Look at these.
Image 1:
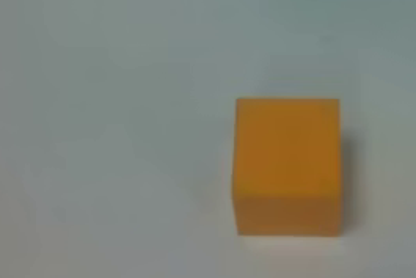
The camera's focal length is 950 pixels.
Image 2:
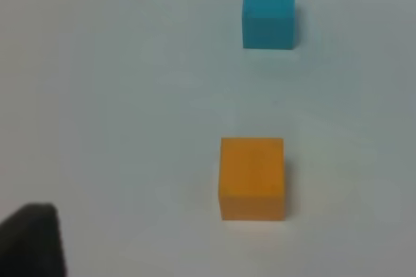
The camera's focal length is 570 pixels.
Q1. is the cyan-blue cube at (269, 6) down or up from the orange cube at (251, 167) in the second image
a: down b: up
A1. b: up

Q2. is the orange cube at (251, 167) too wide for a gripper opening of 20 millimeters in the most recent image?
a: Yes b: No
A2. a: Yes

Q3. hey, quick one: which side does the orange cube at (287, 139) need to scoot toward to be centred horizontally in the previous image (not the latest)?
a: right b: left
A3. b: left

